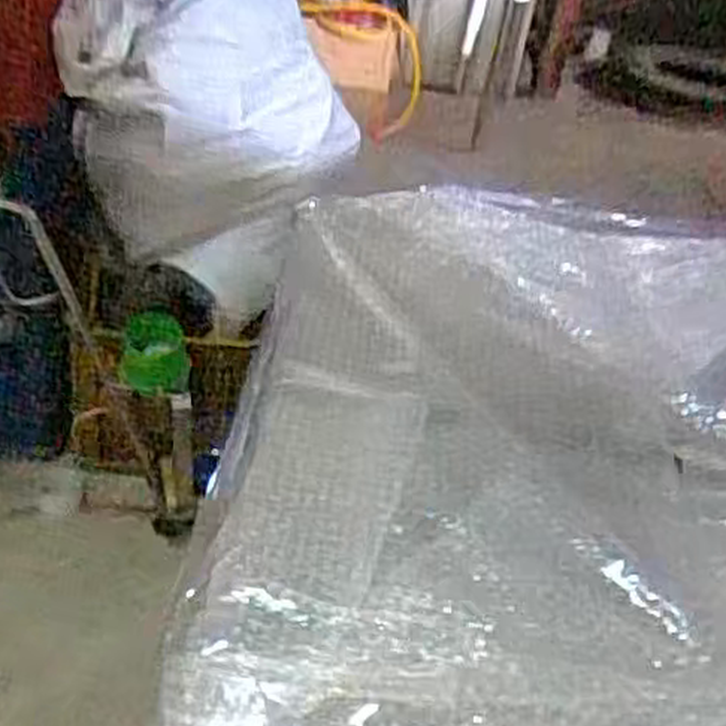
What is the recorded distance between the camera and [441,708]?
0.515m

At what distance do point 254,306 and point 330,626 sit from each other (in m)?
1.293

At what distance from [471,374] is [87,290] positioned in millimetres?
1021

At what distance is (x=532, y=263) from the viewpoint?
3.212 ft

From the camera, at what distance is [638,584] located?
2.029 feet

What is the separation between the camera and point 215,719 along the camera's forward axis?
0.506 metres

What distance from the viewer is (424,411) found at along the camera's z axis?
2.455ft

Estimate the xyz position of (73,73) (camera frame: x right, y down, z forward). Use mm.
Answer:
(-447, -445, 1528)

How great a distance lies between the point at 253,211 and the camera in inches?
70.03

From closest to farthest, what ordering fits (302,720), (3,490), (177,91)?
1. (302,720)
2. (177,91)
3. (3,490)

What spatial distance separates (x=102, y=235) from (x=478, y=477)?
126.9 cm

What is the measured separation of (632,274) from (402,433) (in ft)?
1.272

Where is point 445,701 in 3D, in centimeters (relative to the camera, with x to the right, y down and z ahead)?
(4.5, 18.2, 51.8)

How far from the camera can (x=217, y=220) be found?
1.788m

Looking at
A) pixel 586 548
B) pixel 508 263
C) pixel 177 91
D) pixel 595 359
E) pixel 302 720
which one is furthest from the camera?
pixel 177 91

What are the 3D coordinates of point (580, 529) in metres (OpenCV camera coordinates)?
(0.146, 0.112, 0.655)

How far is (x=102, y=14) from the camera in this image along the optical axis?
1.587 meters

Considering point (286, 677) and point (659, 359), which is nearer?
point (286, 677)

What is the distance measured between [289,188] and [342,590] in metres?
1.297

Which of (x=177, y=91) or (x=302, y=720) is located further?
(x=177, y=91)

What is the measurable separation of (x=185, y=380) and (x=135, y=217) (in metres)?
0.331

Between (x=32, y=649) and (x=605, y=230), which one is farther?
(x=32, y=649)

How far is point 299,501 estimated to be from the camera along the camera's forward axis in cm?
64.9
